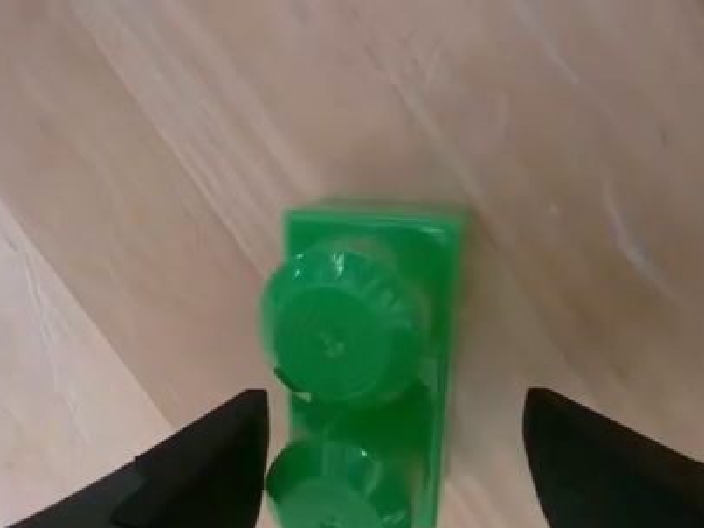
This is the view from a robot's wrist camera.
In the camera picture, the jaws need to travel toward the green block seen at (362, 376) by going up.
